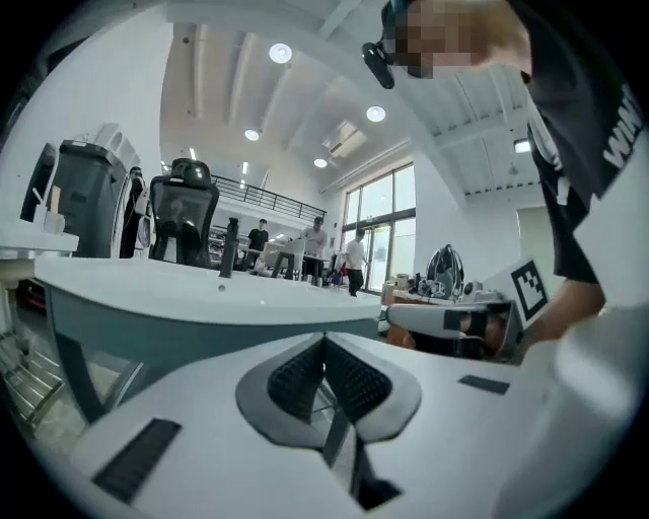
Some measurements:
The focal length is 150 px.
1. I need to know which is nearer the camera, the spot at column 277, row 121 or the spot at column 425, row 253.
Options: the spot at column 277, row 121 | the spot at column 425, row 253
the spot at column 425, row 253
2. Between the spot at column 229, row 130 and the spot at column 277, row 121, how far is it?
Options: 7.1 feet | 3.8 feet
7.1 feet
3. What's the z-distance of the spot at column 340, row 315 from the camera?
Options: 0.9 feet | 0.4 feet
0.9 feet
